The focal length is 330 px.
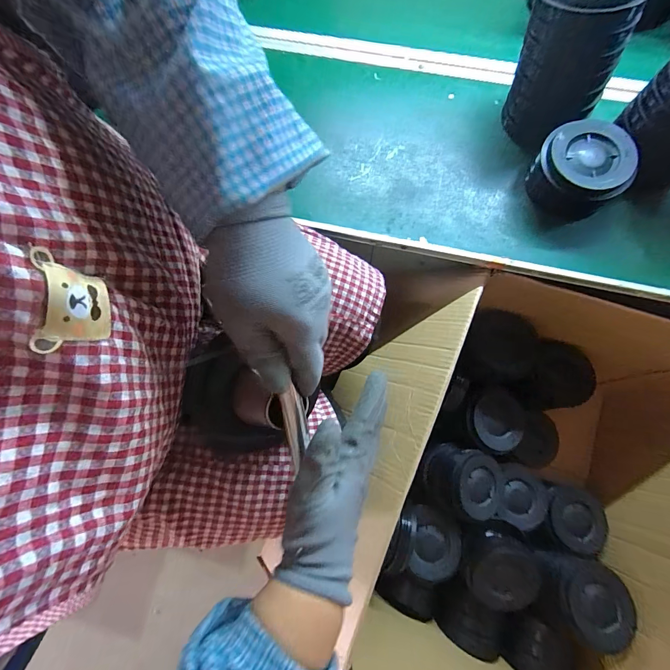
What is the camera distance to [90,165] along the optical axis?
0.192 metres

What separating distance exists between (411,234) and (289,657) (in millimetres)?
481

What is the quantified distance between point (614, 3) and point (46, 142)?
59.7cm

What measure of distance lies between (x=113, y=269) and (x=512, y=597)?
0.748 metres

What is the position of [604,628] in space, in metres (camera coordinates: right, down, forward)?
(0.432, 0.470, 0.531)

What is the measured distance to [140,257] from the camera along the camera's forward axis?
218mm

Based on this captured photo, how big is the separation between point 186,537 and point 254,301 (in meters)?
0.286

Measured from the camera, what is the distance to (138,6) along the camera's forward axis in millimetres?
159

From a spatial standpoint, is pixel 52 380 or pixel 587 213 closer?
pixel 52 380

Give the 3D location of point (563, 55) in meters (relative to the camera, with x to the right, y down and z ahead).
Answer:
(0.311, -0.380, 0.451)

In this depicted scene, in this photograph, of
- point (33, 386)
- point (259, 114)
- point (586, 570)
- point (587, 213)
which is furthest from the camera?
point (586, 570)

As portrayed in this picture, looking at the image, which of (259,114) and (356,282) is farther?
(356,282)

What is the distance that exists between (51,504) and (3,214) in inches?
5.41

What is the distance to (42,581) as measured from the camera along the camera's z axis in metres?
0.153

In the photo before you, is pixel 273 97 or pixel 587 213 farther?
pixel 587 213

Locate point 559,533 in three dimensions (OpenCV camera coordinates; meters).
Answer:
(0.437, 0.387, 0.646)

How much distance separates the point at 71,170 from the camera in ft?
0.587

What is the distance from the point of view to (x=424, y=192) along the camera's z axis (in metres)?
0.522

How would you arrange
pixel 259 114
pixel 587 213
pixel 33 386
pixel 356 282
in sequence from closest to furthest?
pixel 33 386, pixel 259 114, pixel 356 282, pixel 587 213

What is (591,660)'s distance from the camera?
0.537 metres

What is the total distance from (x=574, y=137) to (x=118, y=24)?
0.544 metres

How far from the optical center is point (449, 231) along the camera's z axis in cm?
50.3

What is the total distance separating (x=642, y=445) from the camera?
72.4 centimetres
